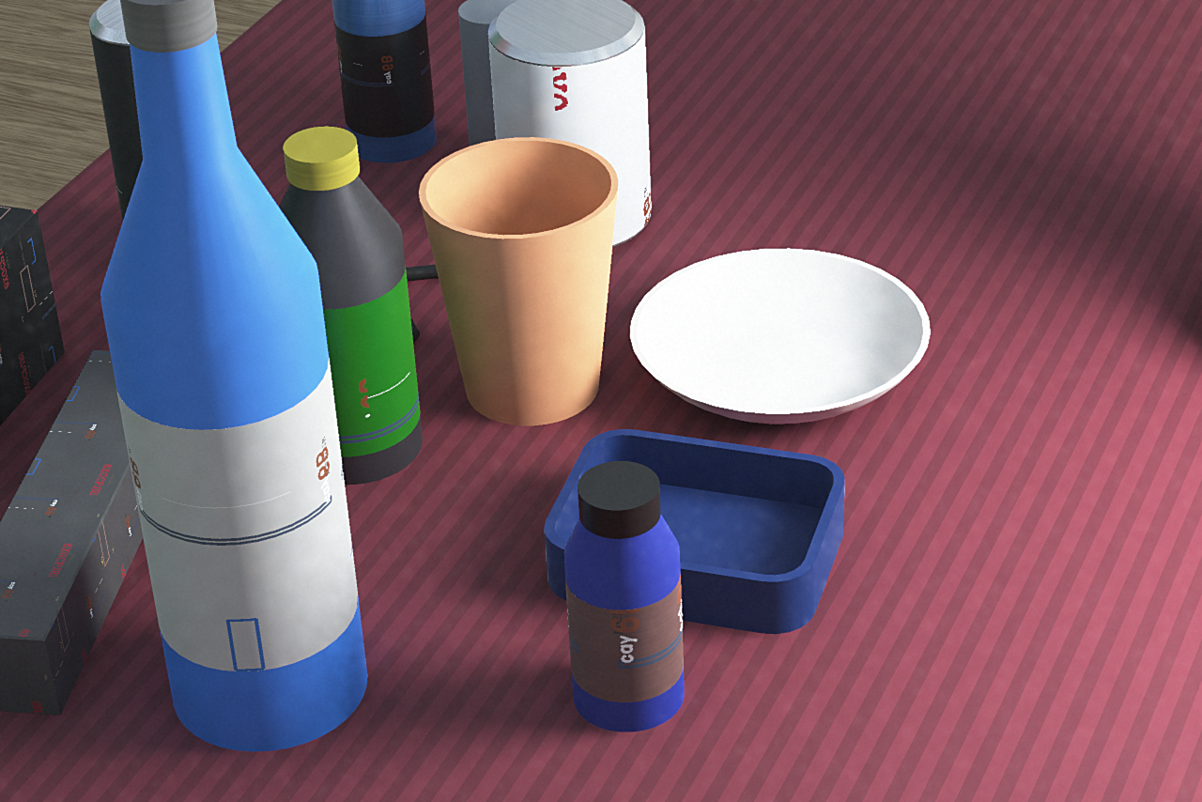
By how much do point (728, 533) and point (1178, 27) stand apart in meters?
0.52

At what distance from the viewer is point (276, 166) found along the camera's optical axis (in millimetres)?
1364

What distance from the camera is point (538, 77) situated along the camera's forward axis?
4.008 ft

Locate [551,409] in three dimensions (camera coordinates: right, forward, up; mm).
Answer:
(-22, 1160, -4)

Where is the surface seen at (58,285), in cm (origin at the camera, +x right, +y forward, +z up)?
(-26.3, 127.7, 5.6)

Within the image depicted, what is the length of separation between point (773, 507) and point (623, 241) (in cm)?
22.3

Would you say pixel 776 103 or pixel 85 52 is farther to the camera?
pixel 85 52

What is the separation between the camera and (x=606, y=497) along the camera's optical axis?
95.2cm

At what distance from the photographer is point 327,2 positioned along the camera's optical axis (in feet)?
4.98

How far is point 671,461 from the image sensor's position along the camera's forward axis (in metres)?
1.11

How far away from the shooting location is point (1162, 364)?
46.55 inches

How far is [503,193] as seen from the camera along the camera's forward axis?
1172mm

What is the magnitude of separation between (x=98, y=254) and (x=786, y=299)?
0.34m

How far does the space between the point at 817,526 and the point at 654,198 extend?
31.3 cm

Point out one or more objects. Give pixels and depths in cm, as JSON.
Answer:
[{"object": "bowl", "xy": [779, 334], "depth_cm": 120.8}]

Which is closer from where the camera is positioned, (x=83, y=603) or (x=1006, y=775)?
(x=1006, y=775)

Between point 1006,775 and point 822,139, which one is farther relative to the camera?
point 822,139

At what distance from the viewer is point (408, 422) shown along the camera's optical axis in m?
1.13
